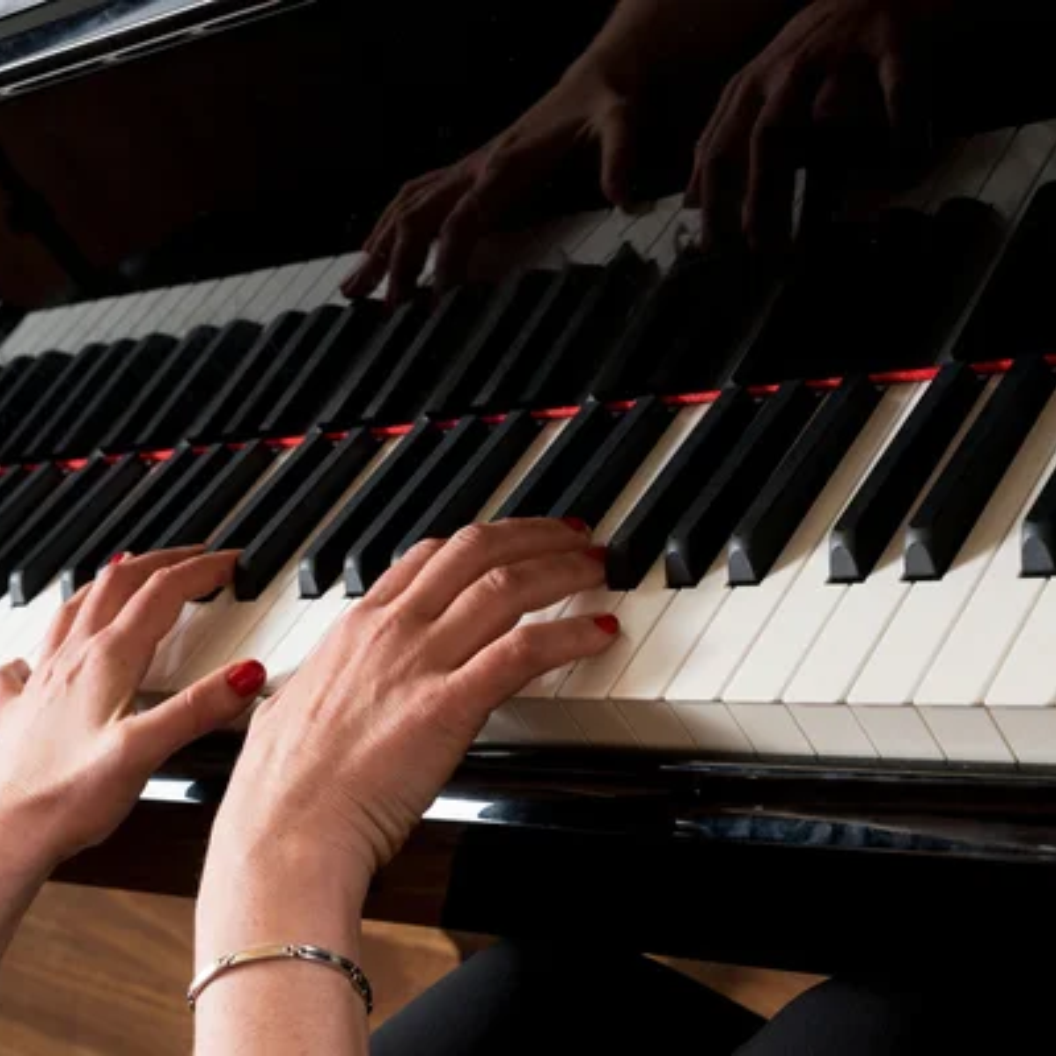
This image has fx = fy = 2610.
Distance of point (27, 54) from camera < 2000 millimetres? Yes or no?
Yes
Depth of the silver bracelet from the viewer?
879 millimetres
If you measured from the camera, how much farther would point (231, 262) be than point (524, 33)?
176 millimetres
